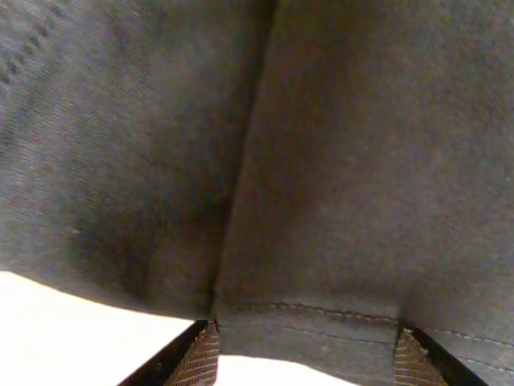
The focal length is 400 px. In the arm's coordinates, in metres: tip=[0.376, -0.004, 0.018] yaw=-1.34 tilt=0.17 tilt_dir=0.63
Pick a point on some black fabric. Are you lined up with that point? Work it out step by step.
Black fabric: at (435, 132)
Spot straight below the gripper: (309, 313)
Offset right in the image ≈ 0.031 m
Offset up in the image ≈ 0.048 m
Image right, in the arm's axes = (cos(yaw), sin(yaw)) = (cos(-1.34), sin(-1.34)) = (0.229, -0.973)
Image up, in the arm's axes = (-sin(yaw), cos(yaw)) = (0.973, 0.229)
Move = offset right × image right + offset up × image up = 0.031 × (0.229, -0.973) + 0.048 × (0.973, 0.229) = (0.054, -0.019) m
New position = tip + move = (0.376, -0.004) + (0.054, -0.019) = (0.430, -0.023) m
Distance to move = √(0.054² + (-0.019)²) = 0.057 m
Lined up (within 0.02 m)? 0.057 ≥ 0.02, so no
